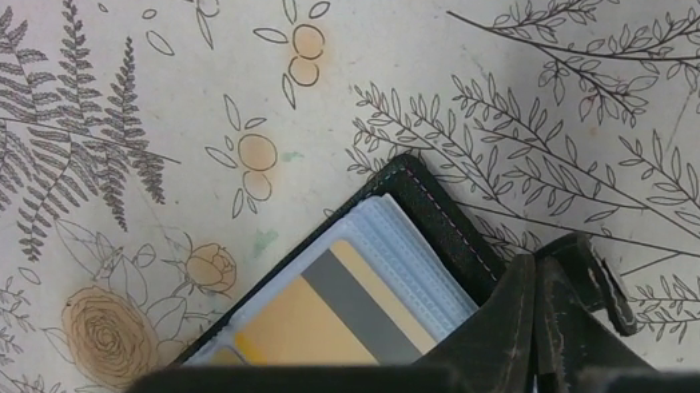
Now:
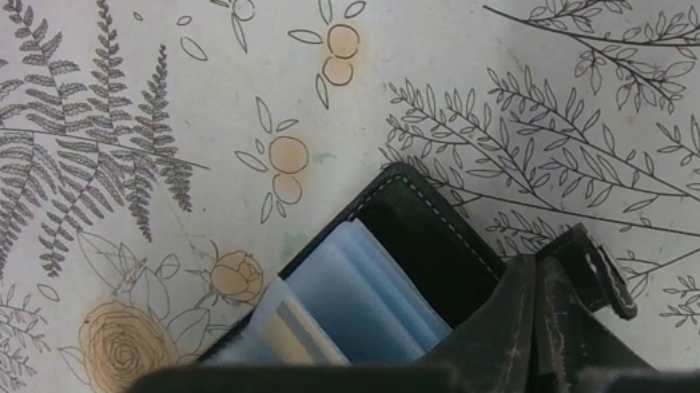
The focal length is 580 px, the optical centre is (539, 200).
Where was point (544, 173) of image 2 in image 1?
[507, 180]
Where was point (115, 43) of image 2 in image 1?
[81, 34]
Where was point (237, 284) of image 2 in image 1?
[211, 275]
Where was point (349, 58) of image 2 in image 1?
[314, 58]
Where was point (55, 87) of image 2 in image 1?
[24, 76]
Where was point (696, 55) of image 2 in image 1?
[659, 70]
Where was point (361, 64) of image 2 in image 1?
[326, 66]
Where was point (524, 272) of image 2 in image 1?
on the gripper
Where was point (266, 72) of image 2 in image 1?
[233, 70]
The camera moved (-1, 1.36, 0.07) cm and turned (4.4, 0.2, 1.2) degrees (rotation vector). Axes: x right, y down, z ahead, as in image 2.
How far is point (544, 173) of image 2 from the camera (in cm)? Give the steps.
In image 1: (507, 180)
Lens distortion: small
With the camera's turn undone = (507, 180) rotated by (-4.4, -0.2, -1.2) degrees = (505, 225)
Shift in y = 225 - 173 = 52 px
Pixels from centre = 225 - 200 = 25 px
Depth = (focal length * move down - pixels from centre * move ahead) / shift = (580 * 1.36 - 25 * 0.07) / 52 = (788.8 - 1.75) / 52 = 787.05 / 52 = 15.1 cm
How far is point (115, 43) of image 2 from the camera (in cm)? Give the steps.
In image 1: (81, 34)
Lens distortion: too large to triangulate
Estimated depth ≈ 17.0 cm
